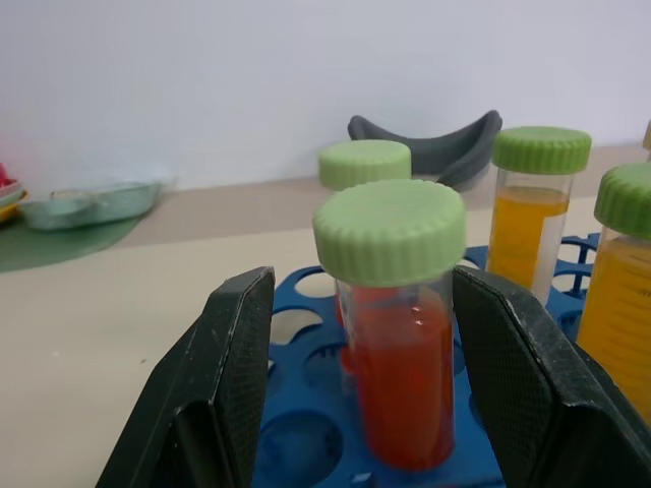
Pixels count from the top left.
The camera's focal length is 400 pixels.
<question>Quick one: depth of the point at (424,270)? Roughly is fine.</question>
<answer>It's about 0.08 m away.</answer>
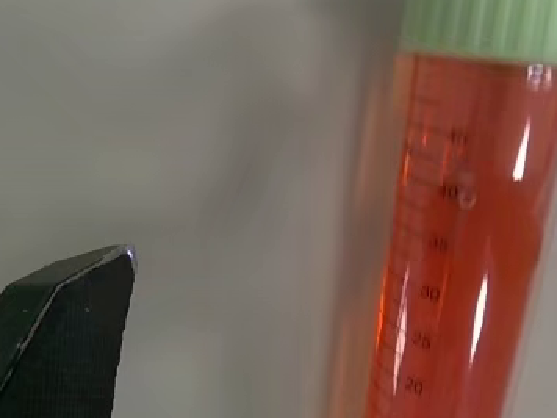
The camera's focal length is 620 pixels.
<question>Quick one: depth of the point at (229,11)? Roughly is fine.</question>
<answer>It's about 0.12 m away.</answer>
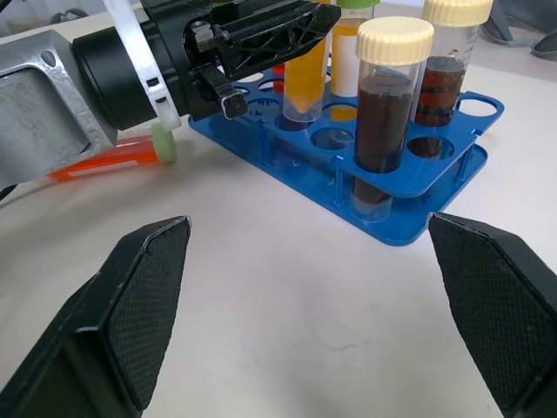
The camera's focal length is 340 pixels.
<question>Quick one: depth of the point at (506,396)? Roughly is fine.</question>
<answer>It's about 0.07 m away.</answer>
